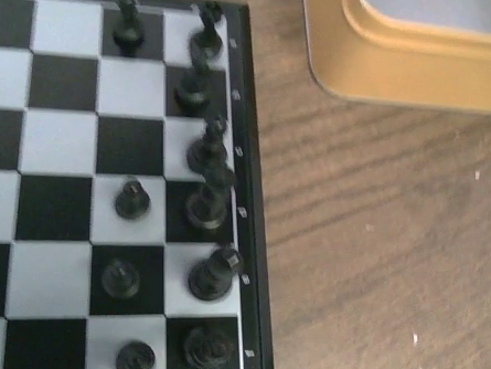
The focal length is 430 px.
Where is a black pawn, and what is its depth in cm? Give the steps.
Location: (131, 204)
Opposite edges: (132, 179), (132, 219)
Span in the image = 219 - 179 = 40 px
Real span ≈ 1.8 cm
Distance from the camera = focal length × real span / span in the image = 430 × 1.8 / 40 = 19.4 cm
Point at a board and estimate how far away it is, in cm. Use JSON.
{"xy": [14, 119], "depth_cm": 19.5}
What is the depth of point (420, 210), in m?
0.242
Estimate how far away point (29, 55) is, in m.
0.205
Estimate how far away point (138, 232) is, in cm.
19.2
